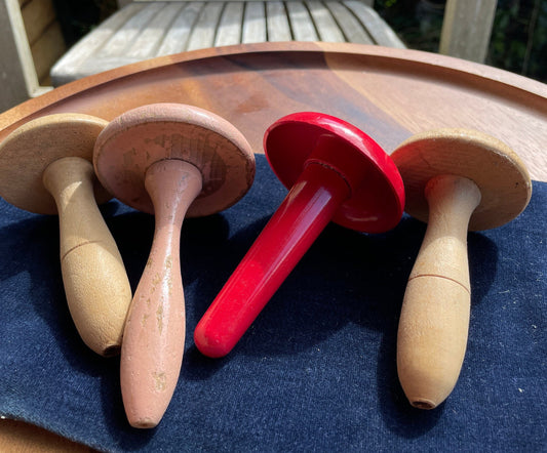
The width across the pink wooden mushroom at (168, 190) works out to 6.2 cm.
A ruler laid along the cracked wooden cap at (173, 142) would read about 7.1 cm.
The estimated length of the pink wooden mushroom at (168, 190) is 14.0 cm.
